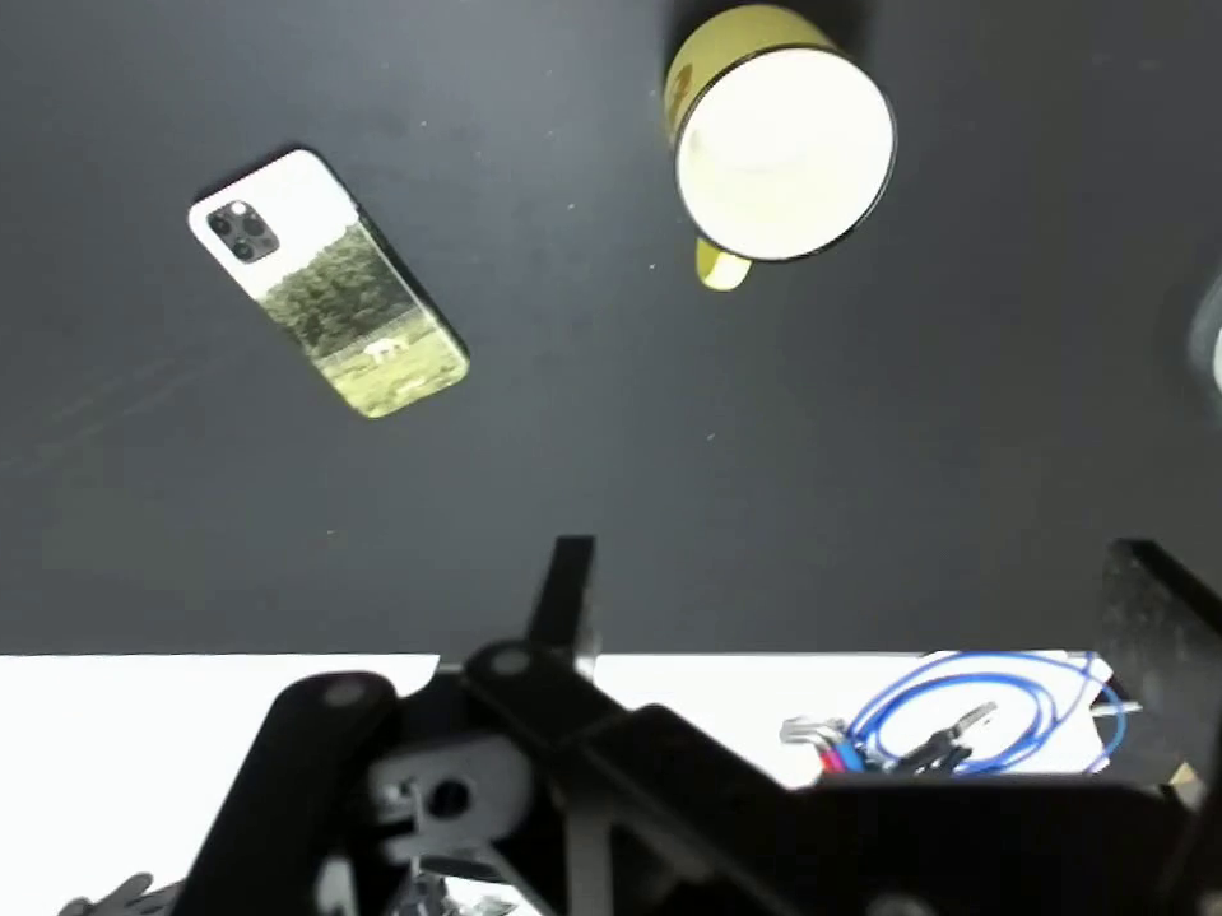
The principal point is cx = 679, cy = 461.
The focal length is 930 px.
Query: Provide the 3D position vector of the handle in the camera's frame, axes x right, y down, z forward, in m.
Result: (0.021, -0.092, 0.444)
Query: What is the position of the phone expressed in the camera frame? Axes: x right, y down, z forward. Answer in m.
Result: (-0.198, -0.116, 0.473)
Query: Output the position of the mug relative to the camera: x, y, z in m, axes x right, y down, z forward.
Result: (0.041, -0.141, 0.383)
